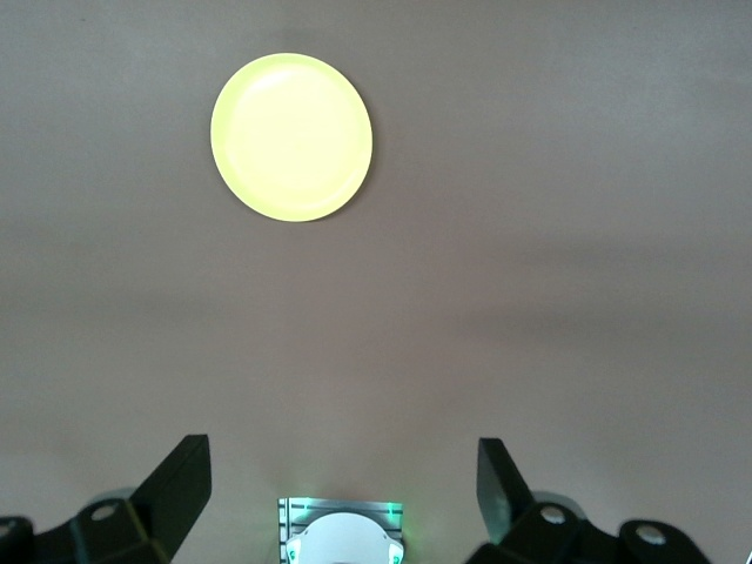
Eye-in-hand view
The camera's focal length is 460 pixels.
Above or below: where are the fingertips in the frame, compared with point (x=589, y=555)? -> Above
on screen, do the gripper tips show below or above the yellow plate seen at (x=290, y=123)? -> Below
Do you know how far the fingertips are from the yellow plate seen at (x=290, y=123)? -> Approximately 449 millimetres
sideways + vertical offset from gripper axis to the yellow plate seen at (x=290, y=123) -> Left by 88 millimetres and up by 202 millimetres
